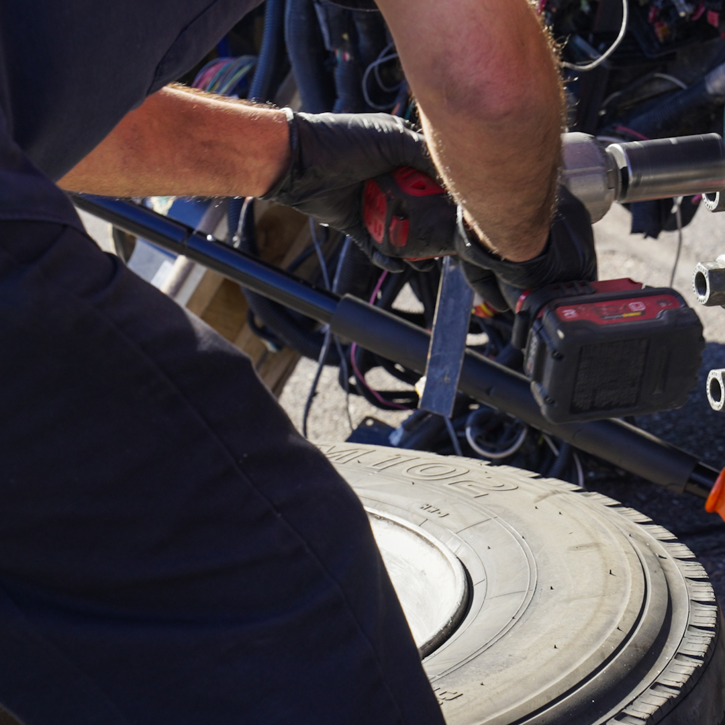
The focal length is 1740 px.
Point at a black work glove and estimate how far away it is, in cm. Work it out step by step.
Location: (348, 168)
Edges: (264, 197), (433, 163)
Span in pixels = √((433 − 264)² + (197 − 163)²) = 172 px
Real span ≈ 13.7 cm
Distance from the camera = focal length × real span / span in pixels = 1740 × 13.7 / 172 = 138.6 cm
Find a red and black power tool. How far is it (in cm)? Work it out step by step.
Location: (564, 320)
Edges: (363, 191), (688, 395)
Span in pixels = √((688 − 363)² + (395 − 191)²) = 384 px
Real span ≈ 28.6 cm
Distance from the camera = focal length × real span / span in pixels = 1740 × 28.6 / 384 = 129.6 cm
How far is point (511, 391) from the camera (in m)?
1.817
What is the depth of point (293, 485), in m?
0.973
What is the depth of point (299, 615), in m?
0.960
